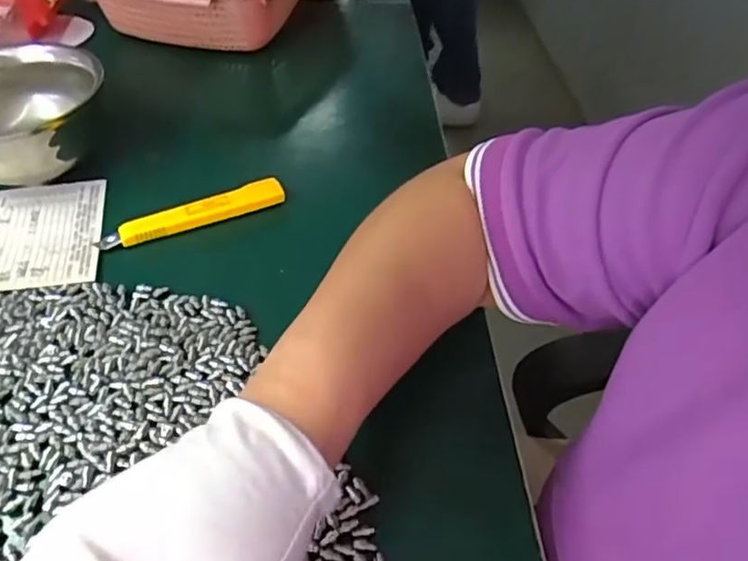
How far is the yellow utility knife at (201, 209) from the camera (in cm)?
41.5
